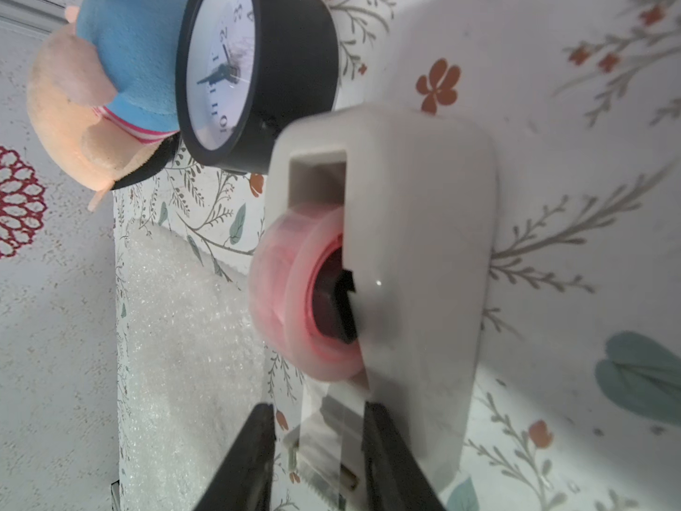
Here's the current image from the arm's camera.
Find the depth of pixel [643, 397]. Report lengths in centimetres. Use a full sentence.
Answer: The distance between the lens and pixel [643, 397] is 8.4 cm.
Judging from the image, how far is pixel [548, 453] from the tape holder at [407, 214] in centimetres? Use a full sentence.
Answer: Measured in 3D, the distance from pixel [548, 453] to the tape holder at [407, 214] is 8.1 cm.
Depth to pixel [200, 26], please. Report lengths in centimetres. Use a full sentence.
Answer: Pixel [200, 26] lies at roughly 15.2 cm from the camera.
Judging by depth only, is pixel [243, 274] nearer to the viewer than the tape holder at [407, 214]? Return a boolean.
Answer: false
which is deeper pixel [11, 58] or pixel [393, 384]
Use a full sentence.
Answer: Between pixel [11, 58] and pixel [393, 384], the greater distance from the camera belongs to pixel [11, 58].
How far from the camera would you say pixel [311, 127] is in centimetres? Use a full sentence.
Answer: The camera depth at pixel [311, 127] is 8.6 cm.
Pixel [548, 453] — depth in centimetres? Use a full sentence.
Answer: Pixel [548, 453] sits 9.8 cm from the camera.
